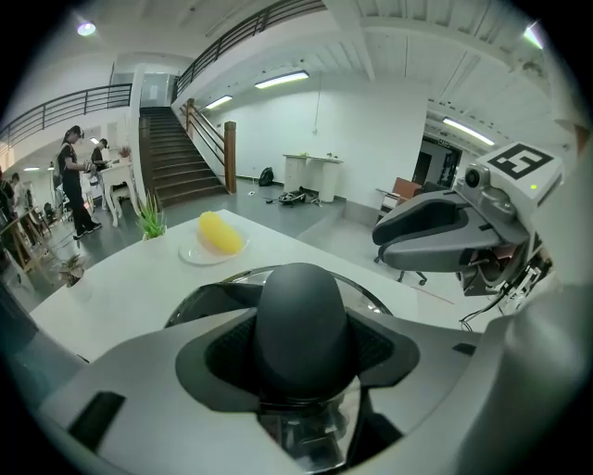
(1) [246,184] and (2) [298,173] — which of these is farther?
(1) [246,184]

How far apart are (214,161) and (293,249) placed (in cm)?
512.9

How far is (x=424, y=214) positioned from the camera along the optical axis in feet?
0.384

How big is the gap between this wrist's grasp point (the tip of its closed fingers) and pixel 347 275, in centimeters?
16.5

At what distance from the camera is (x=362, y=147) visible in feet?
6.902

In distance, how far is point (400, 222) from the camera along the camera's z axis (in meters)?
0.125

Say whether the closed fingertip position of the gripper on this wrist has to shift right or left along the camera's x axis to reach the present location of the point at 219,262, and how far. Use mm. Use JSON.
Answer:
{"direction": "left", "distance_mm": 156}

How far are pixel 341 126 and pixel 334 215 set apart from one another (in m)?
1.724

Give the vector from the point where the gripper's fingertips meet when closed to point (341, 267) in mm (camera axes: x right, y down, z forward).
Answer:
(77, 4, 159)

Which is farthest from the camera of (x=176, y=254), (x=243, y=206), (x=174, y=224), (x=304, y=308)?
(x=243, y=206)

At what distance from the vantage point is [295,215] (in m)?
1.770

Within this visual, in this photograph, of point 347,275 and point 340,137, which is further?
point 340,137

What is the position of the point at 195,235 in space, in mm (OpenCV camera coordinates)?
(-251, -10, 298)

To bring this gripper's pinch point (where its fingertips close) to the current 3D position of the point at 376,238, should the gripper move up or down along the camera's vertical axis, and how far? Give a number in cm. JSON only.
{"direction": "up", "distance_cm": 5.4}

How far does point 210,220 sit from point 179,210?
1996mm

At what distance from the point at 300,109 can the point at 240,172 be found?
244.1 centimetres

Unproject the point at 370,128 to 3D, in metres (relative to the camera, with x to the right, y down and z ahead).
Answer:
(1.243, -1.927, 1.902)

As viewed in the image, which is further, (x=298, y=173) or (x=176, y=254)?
(x=298, y=173)

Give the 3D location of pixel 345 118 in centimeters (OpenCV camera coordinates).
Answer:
(85.0, -221.4, 201.9)

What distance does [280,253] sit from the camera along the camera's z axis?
0.951 ft

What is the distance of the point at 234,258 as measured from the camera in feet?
0.847

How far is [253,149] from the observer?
3.266 m

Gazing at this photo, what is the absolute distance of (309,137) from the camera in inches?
98.45

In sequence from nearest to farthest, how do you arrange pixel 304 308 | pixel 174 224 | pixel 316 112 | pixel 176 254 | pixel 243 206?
pixel 304 308 < pixel 176 254 < pixel 174 224 < pixel 243 206 < pixel 316 112

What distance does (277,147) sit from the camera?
292.9 cm

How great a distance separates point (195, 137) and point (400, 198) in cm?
475.3

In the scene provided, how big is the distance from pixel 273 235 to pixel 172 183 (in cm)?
266.8
